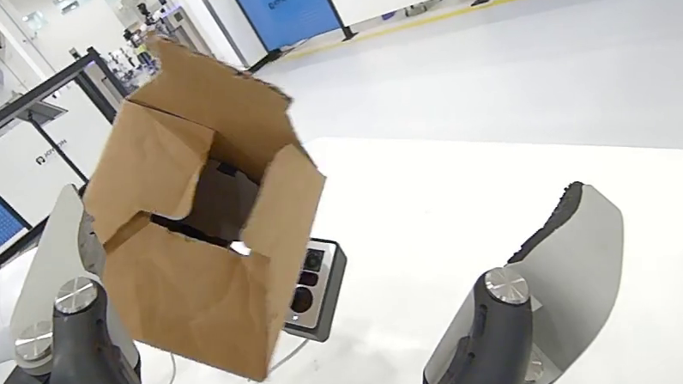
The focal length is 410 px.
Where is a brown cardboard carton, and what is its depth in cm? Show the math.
Pixel: (183, 137)
Opposite edges: (95, 171), (306, 242)
Span in the image = sqrt((306 - 95)^2 + (242 - 171)^2) = 223 px
True span ≈ 8.1 cm
Distance = focal length * true span / span in the image = 410 * 8.1 / 223 = 14.9 cm
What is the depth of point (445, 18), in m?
3.098
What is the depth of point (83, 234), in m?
0.109
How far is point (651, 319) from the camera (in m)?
0.273
